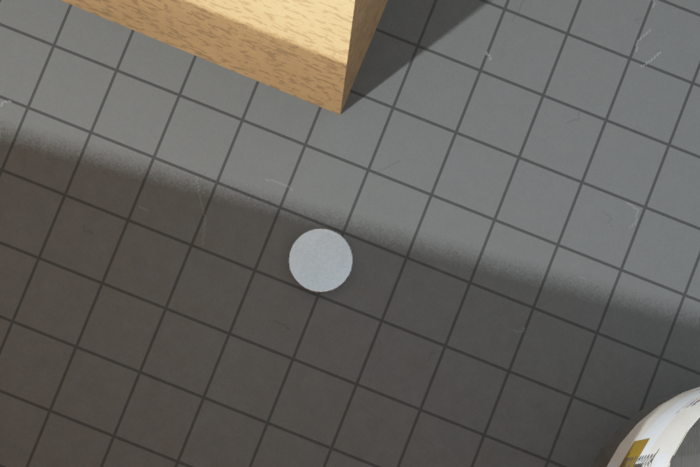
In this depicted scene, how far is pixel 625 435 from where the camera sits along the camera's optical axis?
672mm

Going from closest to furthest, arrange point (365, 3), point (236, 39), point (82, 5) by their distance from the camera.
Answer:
point (365, 3) → point (236, 39) → point (82, 5)

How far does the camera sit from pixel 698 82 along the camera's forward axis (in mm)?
722

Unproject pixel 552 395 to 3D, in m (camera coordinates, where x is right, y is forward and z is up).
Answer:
(0.060, 0.710, -0.048)

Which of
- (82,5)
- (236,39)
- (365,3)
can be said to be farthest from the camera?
(82,5)

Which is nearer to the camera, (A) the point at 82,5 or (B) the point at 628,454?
(B) the point at 628,454

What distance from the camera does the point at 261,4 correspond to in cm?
60.5

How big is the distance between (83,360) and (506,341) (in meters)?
0.126

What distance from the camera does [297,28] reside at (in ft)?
2.022

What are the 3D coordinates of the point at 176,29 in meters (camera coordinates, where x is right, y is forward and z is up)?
(-0.050, 0.689, 0.059)

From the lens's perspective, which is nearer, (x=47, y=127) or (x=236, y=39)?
(x=236, y=39)

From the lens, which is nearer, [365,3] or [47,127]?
[365,3]

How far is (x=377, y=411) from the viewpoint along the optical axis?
2.323ft

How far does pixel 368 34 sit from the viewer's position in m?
0.690

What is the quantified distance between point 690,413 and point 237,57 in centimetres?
19.0

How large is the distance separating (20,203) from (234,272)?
6.7 centimetres

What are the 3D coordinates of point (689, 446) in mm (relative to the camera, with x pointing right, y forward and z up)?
(76, 538, -48)

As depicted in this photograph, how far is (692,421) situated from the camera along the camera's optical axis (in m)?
0.560

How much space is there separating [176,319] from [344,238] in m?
0.055

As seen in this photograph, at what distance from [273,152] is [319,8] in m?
0.138

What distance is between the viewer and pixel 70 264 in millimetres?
711

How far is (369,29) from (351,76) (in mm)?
18

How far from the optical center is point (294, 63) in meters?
0.667
